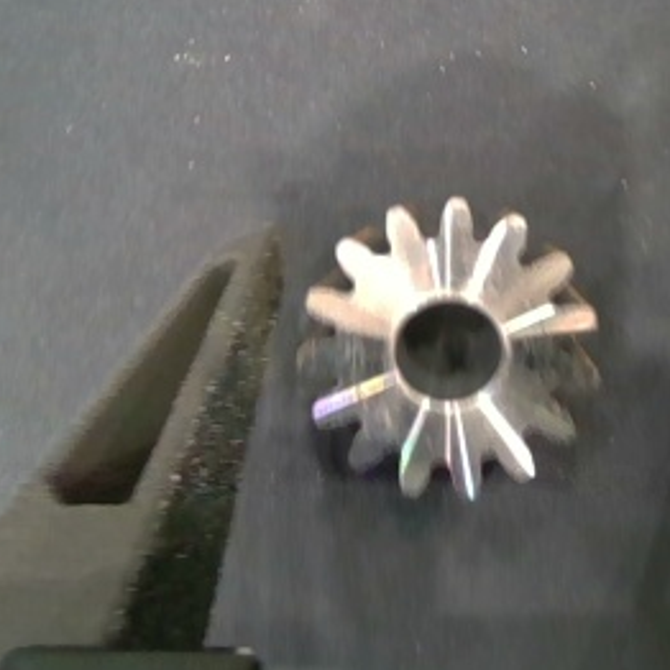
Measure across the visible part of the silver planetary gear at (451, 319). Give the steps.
True size ≈ 4.1 cm
Opposite edges: (446, 206), (460, 492)
Size in pixels = √((460 − 446)² + (492 − 206)²) = 286 px
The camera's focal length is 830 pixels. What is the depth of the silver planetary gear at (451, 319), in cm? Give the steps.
Depth = focal length × true size ÷ size in pixels = 830 × 4.1 ÷ 286 = 11.9 cm
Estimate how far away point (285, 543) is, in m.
0.15
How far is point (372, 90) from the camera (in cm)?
13.8
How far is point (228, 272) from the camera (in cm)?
11.4
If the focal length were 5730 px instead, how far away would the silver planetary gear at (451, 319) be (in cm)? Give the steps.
Depth = focal length × true size ÷ size in pixels = 5730 × 4.1 ÷ 286 = 82.1 cm
